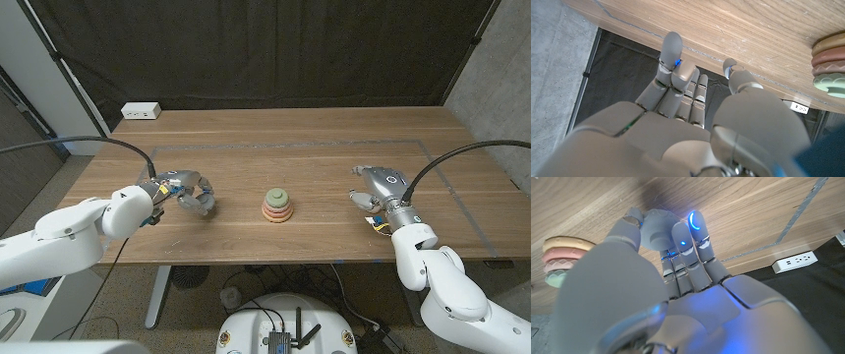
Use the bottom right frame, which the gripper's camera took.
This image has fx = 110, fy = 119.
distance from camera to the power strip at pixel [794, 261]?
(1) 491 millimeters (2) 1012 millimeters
1
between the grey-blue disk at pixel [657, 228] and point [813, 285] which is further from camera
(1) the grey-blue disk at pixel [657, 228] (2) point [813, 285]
2
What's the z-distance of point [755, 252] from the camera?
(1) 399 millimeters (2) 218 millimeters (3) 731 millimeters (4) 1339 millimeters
1
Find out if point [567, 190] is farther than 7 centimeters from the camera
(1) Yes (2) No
1
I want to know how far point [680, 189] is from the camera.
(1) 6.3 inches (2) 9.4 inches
1
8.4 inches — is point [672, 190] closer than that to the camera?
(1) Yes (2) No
1
